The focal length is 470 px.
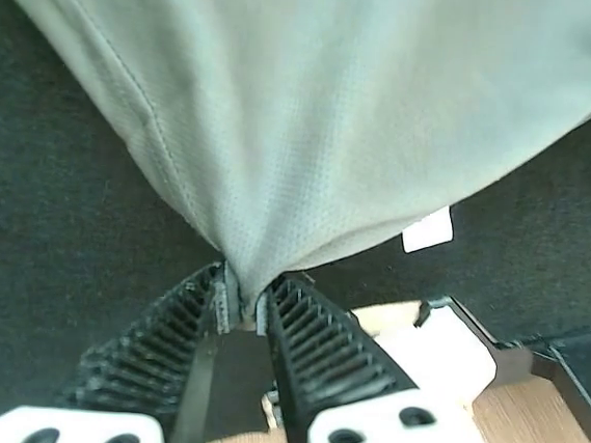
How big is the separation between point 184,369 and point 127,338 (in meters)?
0.014

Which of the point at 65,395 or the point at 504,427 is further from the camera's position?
the point at 504,427

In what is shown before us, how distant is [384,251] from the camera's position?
22.8cm

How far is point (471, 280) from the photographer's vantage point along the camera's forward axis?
23.8cm

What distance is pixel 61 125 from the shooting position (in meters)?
0.183

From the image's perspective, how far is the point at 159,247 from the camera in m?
0.212

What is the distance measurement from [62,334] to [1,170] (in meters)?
0.087

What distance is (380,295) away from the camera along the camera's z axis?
9.40 inches

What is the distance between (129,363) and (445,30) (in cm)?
15.3

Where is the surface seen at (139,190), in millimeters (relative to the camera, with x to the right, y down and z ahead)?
(-66, -13, 198)

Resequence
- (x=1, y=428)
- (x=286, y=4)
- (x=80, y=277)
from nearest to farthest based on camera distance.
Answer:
(x=1, y=428)
(x=286, y=4)
(x=80, y=277)

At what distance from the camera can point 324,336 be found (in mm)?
104

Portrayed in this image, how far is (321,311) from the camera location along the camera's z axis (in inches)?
4.45

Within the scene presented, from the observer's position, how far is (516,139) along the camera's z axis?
0.180 m

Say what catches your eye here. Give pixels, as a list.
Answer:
- grey shirt (380, 100)

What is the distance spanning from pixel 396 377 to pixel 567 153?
0.538ft

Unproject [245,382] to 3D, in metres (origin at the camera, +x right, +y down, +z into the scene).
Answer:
(-0.027, 0.085, 0.253)

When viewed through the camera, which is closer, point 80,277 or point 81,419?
point 81,419
